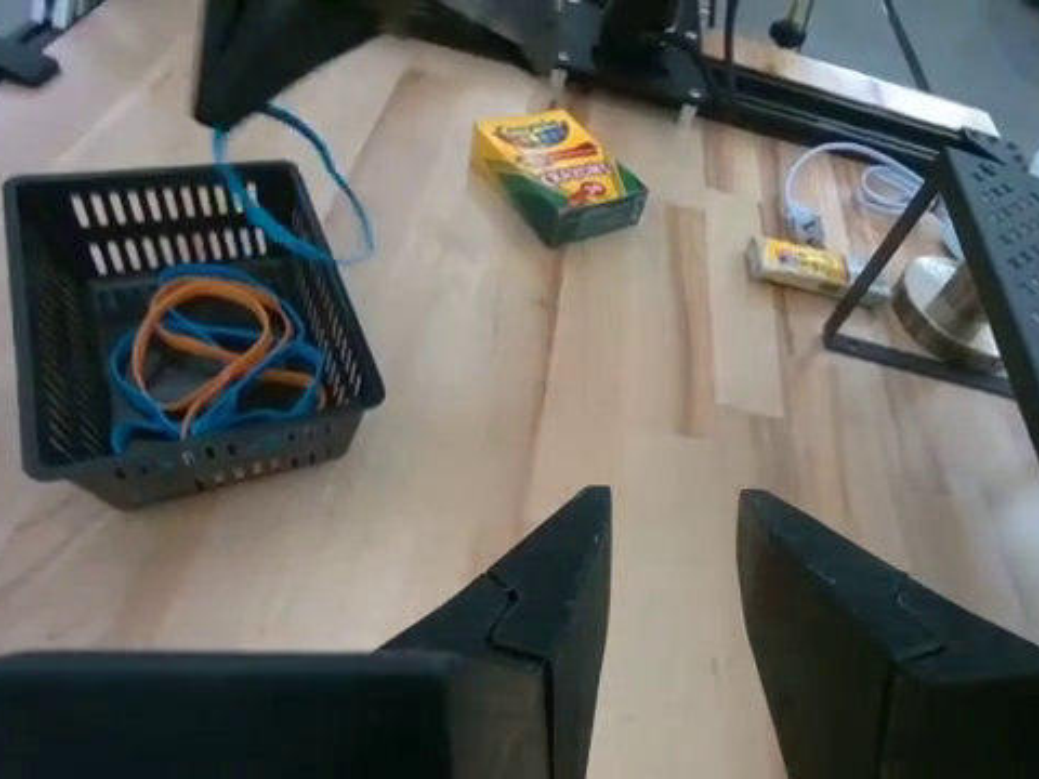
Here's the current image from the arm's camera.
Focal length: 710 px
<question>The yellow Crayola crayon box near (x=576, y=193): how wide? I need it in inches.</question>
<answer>4.1</answer>
